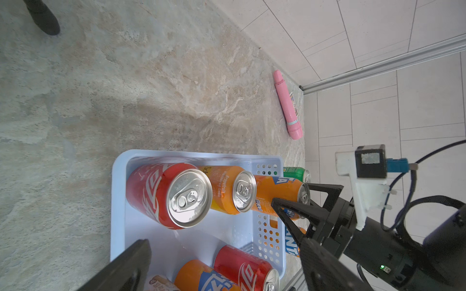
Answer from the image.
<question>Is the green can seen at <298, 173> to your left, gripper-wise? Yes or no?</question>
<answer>no</answer>
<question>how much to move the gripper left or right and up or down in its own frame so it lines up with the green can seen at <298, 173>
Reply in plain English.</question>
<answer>To line the gripper up with the green can seen at <298, 173> in its own frame, it should move 6.9 in right and 5.2 in down.</answer>
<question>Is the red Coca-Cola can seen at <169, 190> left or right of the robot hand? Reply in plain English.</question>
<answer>The side of the gripper that the red Coca-Cola can seen at <169, 190> is on is the left.</answer>
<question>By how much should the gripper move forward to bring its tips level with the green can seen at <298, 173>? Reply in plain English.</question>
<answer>Measured along the approach axis, the fingertips are short of the green can seen at <298, 173> by 10.5 in.</answer>
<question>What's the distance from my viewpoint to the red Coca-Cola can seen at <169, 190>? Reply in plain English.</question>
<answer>In camera coordinates, the red Coca-Cola can seen at <169, 190> has a depth of 5.7 in.</answer>
